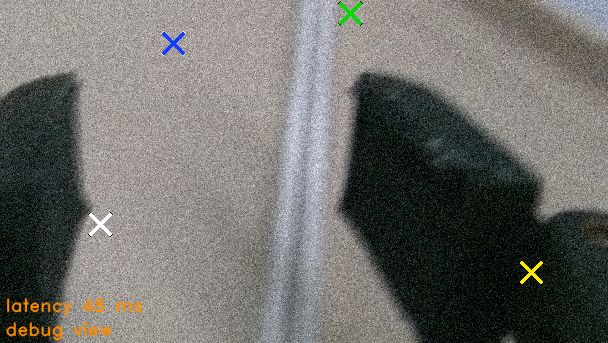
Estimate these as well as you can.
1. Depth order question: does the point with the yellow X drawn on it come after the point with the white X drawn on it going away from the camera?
No
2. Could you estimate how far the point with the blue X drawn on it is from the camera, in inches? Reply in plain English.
The depth is 7 inches.
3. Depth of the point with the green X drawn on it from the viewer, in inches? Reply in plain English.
About 7 inches.
